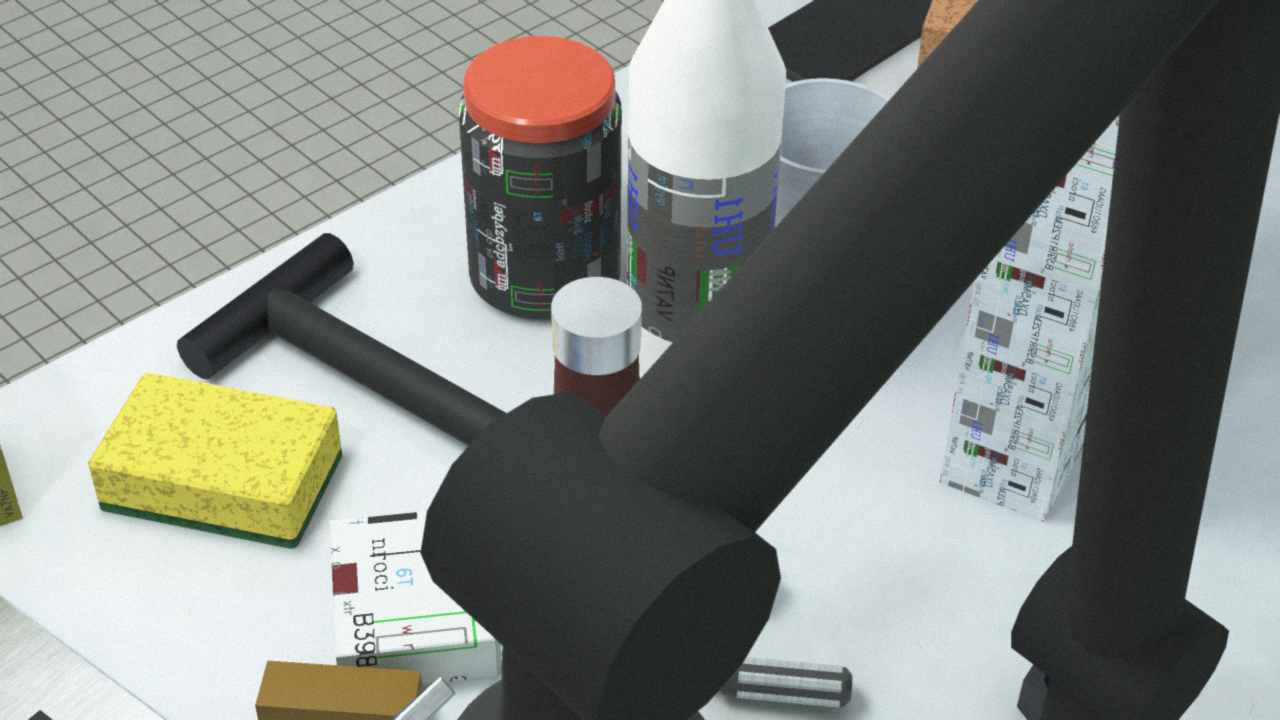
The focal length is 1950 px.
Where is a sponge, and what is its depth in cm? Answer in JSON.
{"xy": [217, 460], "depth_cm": 95.8}
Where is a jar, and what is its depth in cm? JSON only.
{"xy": [540, 171], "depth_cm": 100.7}
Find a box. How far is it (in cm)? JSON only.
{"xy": [399, 604], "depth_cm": 90.2}
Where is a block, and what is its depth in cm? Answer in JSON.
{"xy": [334, 692], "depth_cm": 86.9}
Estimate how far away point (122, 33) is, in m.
2.51
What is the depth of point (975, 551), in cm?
96.8
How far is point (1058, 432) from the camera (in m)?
0.94
